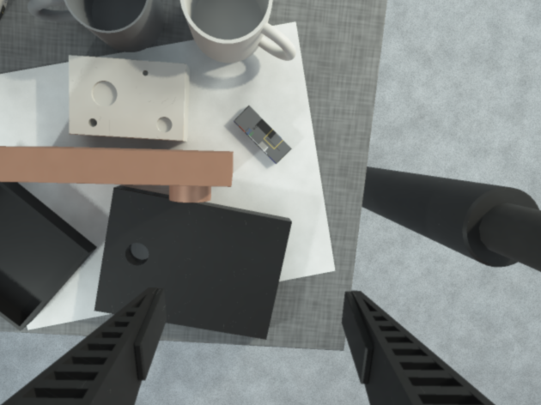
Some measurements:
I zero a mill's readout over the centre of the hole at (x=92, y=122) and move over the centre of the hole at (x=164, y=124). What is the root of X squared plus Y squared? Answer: 6.9 cm
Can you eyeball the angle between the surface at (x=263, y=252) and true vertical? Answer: 90 degrees
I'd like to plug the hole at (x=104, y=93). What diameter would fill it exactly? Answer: 2.4 cm
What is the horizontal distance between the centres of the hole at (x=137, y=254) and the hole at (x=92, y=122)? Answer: 13.9 cm
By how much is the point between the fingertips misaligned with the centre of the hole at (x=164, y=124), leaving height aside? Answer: 11.1 cm
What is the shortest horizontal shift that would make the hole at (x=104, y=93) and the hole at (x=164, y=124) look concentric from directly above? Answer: 6.3 cm
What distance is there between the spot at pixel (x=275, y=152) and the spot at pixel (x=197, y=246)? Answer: 12.9 cm
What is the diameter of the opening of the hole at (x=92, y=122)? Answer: 0.8 cm
